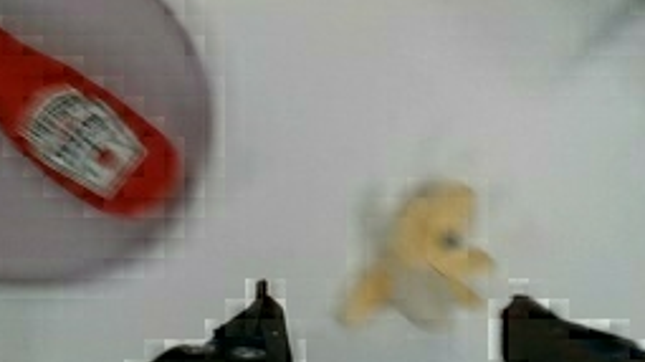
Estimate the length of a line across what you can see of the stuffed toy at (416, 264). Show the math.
Physical span ≈ 9.6 cm
Opposite edges: (415, 322), (419, 190)
Span in pixels = √((419 - 415)² + (322 - 190)²) = 132 px
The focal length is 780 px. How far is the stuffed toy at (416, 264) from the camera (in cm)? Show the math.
Depth = focal length × physical span / span in pixels = 780 × 9.6 / 132 = 56.7 cm
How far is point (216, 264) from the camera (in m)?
0.567
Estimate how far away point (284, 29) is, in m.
0.569
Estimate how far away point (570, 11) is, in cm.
56.5
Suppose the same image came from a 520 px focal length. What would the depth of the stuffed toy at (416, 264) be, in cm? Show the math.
Depth = focal length × physical span / span in pixels = 520 × 9.6 / 132 = 37.8 cm
